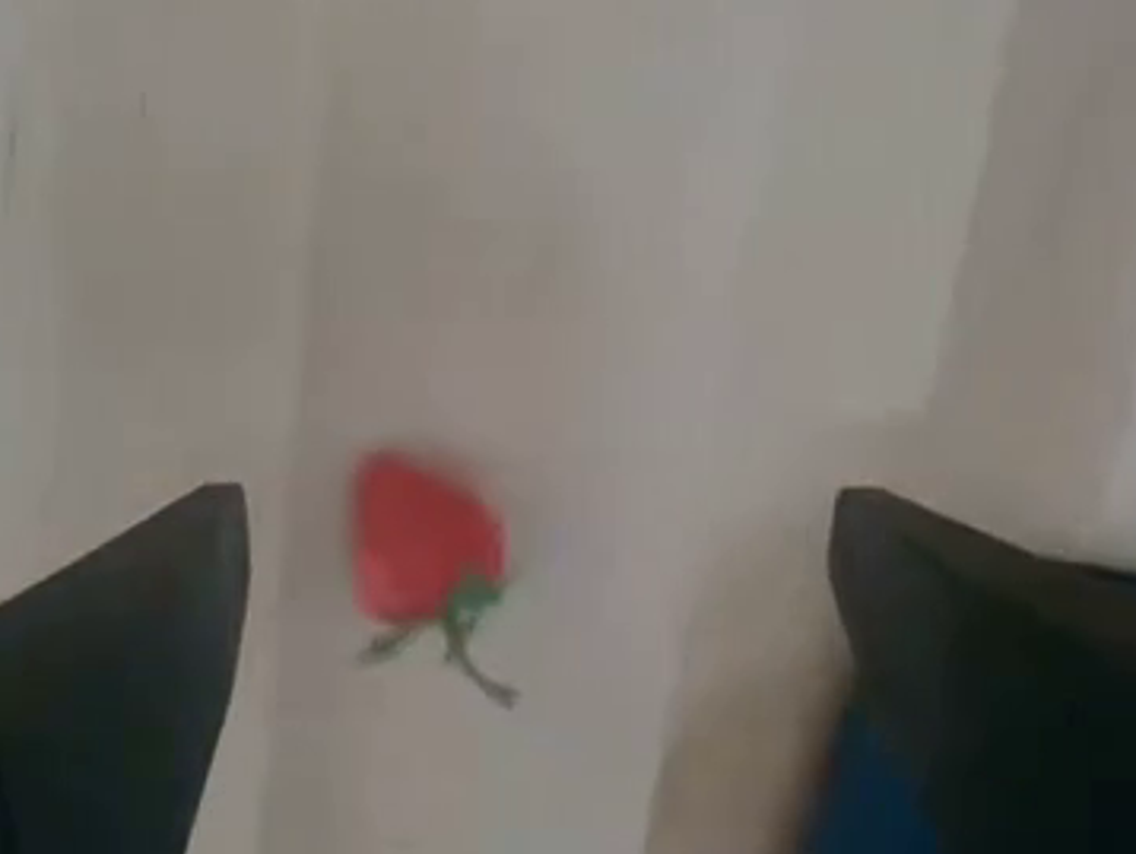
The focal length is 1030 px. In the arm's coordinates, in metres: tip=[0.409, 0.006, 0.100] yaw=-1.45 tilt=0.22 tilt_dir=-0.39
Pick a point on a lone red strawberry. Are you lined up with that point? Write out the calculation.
Lone red strawberry: at (420, 541)
Where the gripper would land: (416, 385)
Gap right in the image: about -0.001 m
Gap up in the image: about -0.026 m
Image right, in the arm's axes = (cos(yaw), sin(yaw)) = (cos(-1.45), sin(-1.45)) = (0.121, -0.993)
Image up, in the arm's axes = (-sin(yaw), cos(yaw)) = (0.993, 0.121)
Move = gap right * image right + gap up * image up = -0.001 * (0.121, -0.993) + (-0.026) * (0.993, 0.121) = (-0.026, -0.002) m
Goal = tip + move = (0.409, 0.006) + (-0.026, -0.002) = (0.383, 0.004) m
Distance to move = sqrt((-0.026)^2 + (-0.002)^2) = 0.026 m
Lined up (within 0.02 m)? 0.026 >= 0.02, so no
